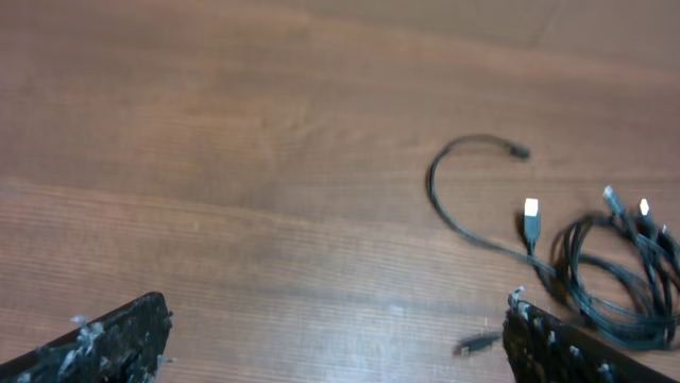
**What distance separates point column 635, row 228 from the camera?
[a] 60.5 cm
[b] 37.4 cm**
[b]

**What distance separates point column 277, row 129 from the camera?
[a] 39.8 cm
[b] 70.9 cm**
[a]

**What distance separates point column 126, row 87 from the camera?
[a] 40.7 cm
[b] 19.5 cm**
[a]

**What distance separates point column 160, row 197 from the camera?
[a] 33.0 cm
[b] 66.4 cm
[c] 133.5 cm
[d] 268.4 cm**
[a]

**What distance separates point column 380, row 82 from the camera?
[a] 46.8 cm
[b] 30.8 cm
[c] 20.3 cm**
[a]

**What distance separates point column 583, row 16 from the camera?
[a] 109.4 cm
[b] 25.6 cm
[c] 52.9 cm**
[c]

